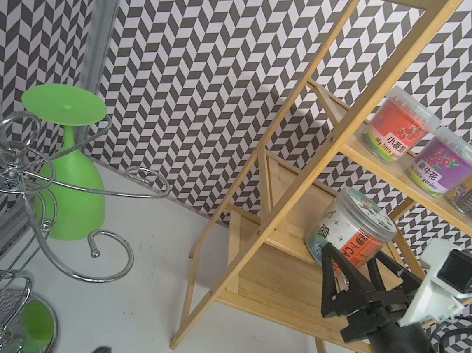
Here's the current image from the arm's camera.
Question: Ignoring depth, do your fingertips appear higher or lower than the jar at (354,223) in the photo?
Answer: The fingertips are lower in the photo.

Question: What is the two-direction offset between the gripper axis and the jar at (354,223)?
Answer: Move the gripper 14.7 cm right and 10.0 cm down.

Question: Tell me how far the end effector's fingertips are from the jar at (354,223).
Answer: About 29.6 cm from the jar at (354,223).

